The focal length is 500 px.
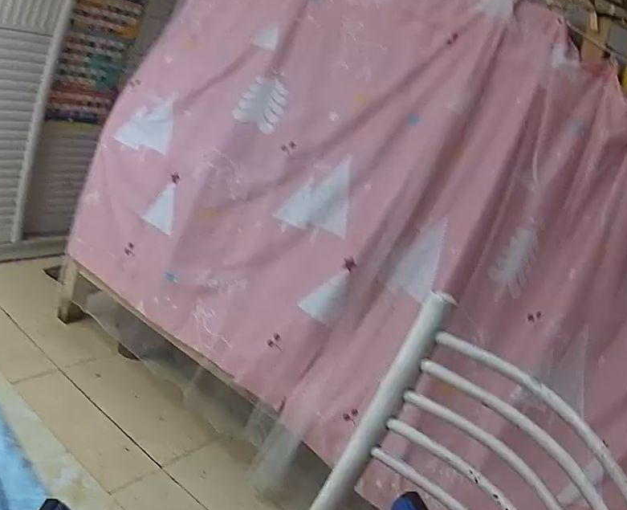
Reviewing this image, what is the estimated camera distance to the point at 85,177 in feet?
7.032

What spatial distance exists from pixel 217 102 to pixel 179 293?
571mm

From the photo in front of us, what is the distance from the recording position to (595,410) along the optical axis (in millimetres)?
993

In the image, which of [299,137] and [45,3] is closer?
[299,137]

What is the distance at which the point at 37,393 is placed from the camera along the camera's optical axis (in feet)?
4.056

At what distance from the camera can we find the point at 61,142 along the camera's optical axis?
6.383 ft

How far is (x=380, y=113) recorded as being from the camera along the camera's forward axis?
1.231 metres

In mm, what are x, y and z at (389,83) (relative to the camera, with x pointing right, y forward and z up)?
(206, 1227, 449)

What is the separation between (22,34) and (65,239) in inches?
39.99

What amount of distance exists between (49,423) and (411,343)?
1110 millimetres

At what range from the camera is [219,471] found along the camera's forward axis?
4.135 ft

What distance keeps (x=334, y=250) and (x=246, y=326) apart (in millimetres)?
305

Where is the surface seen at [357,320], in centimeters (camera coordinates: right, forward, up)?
(10.7, 118.1, -15.5)

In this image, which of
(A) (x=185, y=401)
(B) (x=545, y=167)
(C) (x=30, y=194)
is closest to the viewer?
(B) (x=545, y=167)

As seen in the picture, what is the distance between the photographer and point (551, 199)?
1046 mm

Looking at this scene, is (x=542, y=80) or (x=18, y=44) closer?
(x=542, y=80)

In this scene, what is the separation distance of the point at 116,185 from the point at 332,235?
2.350 feet

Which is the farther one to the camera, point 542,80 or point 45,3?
point 45,3

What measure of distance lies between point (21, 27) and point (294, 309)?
4.874 ft

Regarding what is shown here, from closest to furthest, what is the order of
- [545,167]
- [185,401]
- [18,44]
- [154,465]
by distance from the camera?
[545,167], [154,465], [185,401], [18,44]

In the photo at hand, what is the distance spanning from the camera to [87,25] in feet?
5.912

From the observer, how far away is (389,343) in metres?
1.142

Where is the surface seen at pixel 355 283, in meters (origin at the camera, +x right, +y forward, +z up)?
(0.100, 1.183, -0.065)
